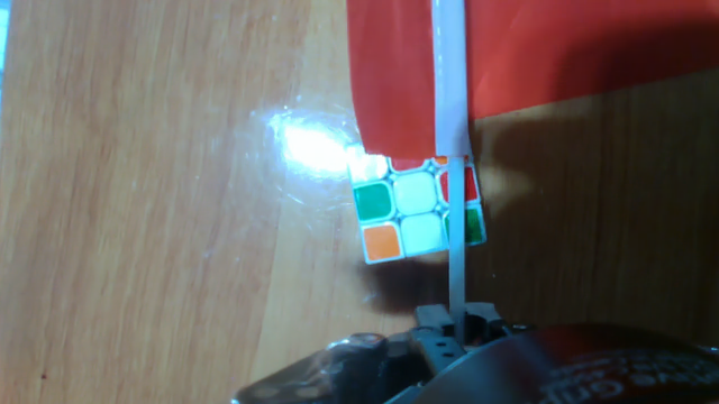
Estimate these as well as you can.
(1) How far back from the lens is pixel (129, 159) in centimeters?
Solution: 28.4 centimetres.
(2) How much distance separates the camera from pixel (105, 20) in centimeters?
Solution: 27.8 centimetres.
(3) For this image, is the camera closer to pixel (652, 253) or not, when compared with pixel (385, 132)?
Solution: No.
